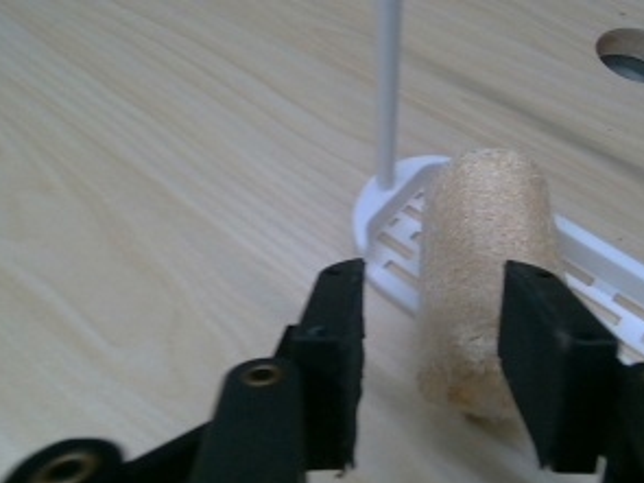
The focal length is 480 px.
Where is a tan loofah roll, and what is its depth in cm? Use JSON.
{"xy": [487, 224], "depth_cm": 14.1}
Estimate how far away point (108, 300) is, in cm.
18.4
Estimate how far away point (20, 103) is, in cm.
23.9
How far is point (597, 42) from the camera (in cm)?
26.9
